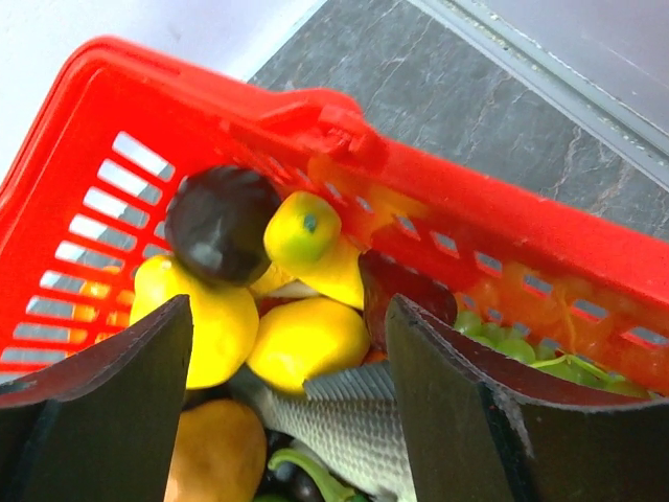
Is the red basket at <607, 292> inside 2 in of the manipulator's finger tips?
No
